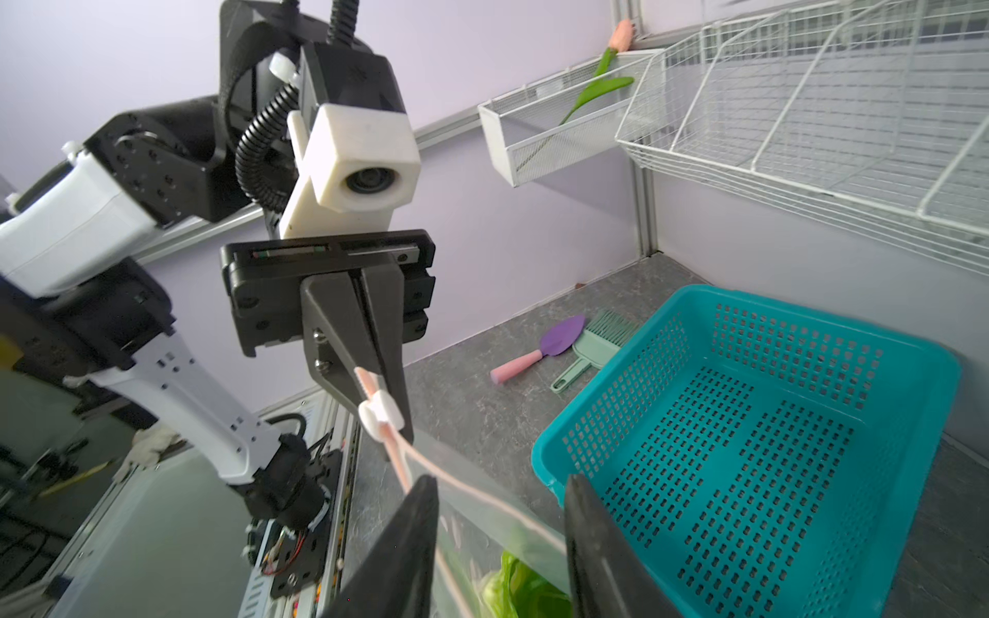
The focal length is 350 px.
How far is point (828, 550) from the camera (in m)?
0.32
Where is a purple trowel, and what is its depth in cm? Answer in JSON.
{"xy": [558, 340], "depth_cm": 66.4}
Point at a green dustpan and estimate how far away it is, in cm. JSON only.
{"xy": [609, 331], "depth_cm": 63.2}
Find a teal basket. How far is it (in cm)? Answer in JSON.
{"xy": [750, 436], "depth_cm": 42.2}
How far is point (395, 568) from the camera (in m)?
0.06
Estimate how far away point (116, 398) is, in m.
0.38
